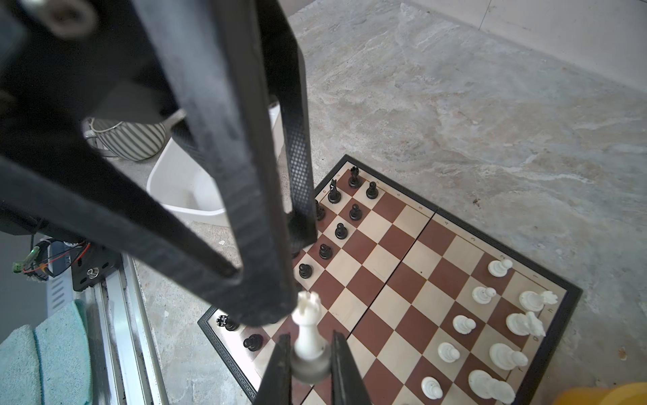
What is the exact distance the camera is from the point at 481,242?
25.5 cm

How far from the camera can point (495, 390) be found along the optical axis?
0.646 ft

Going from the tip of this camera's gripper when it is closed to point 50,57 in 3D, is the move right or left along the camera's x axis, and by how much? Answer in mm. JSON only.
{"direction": "left", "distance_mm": 42}

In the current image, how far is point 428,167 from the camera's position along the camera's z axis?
1.067 feet

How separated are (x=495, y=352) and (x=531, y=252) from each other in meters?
0.12

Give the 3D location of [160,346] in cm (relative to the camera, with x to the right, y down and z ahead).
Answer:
(-19.3, 15.2, 29.1)

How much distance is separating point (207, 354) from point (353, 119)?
0.39 m

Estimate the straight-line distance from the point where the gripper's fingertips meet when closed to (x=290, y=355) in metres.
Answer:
0.02

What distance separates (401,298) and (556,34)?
487 millimetres

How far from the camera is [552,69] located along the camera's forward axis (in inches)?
14.10

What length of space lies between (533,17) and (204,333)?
0.68 metres

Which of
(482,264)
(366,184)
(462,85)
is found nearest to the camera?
(482,264)

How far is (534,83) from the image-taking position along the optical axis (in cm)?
35.3

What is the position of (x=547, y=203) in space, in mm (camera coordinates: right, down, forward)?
(287, -17, 276)

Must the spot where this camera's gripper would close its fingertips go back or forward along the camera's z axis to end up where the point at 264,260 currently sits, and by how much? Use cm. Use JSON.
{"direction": "back", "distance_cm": 4.4}

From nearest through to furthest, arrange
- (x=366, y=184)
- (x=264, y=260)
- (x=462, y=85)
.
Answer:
1. (x=264, y=260)
2. (x=366, y=184)
3. (x=462, y=85)

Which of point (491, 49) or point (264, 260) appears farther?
point (491, 49)

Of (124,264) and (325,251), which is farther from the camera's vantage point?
(124,264)

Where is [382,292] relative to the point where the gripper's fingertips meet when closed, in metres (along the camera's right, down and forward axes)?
(0.080, 0.026, 0.159)

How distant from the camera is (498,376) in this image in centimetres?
20.6

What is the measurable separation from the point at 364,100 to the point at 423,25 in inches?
8.87

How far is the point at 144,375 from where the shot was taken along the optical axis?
11.00 inches

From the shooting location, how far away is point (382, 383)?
21.9 cm

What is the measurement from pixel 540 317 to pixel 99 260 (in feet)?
1.85

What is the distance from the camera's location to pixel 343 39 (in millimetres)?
491

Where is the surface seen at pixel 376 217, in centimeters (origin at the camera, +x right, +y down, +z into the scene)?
(8.4, 0.0, 29.0)

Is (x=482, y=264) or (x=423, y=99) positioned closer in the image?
(x=482, y=264)
